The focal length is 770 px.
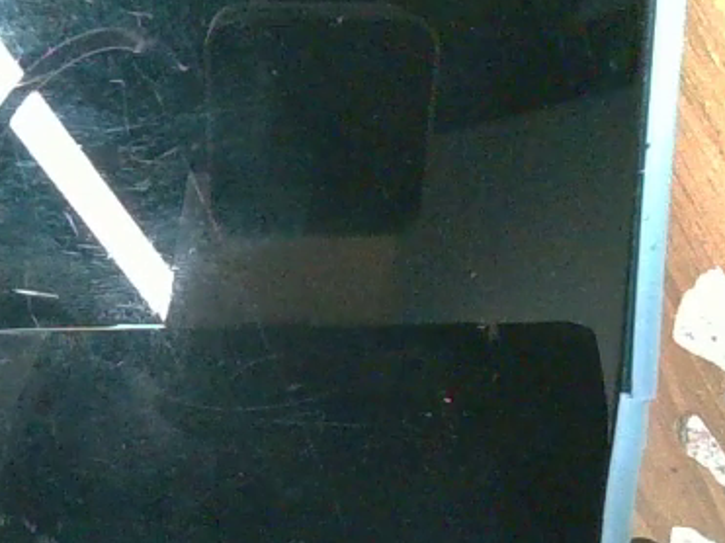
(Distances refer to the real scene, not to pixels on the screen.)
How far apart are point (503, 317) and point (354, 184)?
0.065ft

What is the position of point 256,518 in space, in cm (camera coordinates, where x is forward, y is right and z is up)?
(7.8, -1.1, -2.6)

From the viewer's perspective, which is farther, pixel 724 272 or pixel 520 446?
pixel 724 272

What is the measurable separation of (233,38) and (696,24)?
0.313 feet

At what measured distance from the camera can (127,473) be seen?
0.075 metres

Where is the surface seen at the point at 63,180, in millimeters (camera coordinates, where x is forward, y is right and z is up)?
(69, -28, 8)

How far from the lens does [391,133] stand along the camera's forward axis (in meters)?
0.073

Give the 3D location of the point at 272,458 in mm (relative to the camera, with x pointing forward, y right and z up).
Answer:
(77, -9, -19)

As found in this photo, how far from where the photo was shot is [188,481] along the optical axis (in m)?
0.076

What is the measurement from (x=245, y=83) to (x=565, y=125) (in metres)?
0.030

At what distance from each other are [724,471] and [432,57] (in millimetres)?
123

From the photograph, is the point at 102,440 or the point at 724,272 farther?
the point at 724,272

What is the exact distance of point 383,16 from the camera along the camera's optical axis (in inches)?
2.80

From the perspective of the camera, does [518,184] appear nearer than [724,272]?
Yes

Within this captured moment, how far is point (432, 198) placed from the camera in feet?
0.244

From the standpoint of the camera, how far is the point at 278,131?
0.234 ft

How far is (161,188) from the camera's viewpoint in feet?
0.231

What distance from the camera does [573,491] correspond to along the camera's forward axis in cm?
8.2

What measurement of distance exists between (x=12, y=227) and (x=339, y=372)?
3.4 cm

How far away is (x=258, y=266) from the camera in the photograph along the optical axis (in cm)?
7.3
